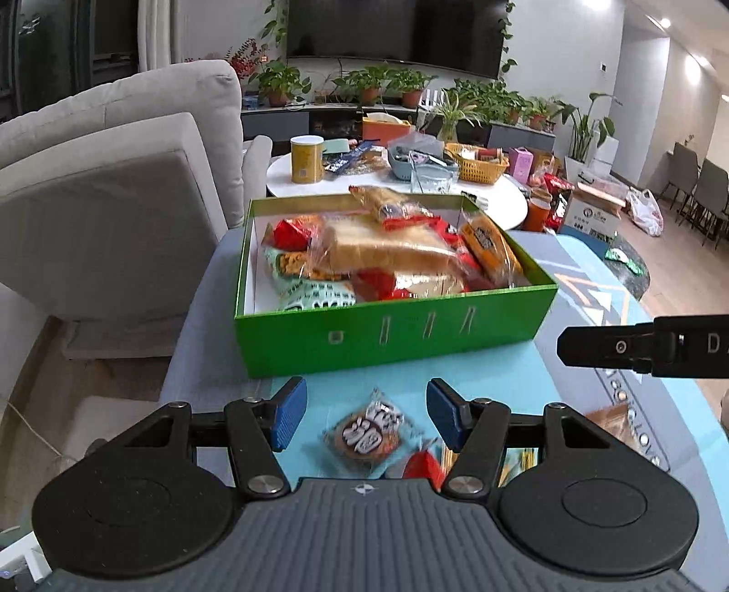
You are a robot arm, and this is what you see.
Q1. For the spot at pixel (x=505, y=63) and the round cookie packet at pixel (x=367, y=437), which is farther from the camera?
A1. the spot at pixel (x=505, y=63)

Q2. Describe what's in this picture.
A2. A black gripper with blue-tipped fingers is over a table with wrapped snacks and an open box full of packets, in a room with a grey armchair, potted plants and a wall-mounted screen.

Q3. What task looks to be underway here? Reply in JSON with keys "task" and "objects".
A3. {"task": "picking up or sorting packaged snacks between the table and an open box", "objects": ["snack packets", "open box"]}

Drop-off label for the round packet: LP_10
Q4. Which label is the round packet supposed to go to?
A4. It should go to LP_10.

Q5. is the camera less than 50 cm away from the green box at pixel (x=391, y=334)
Yes or no?
A5. yes

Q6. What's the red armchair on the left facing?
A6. The armchair on the left is grey, not red, and it has its back to the camera.

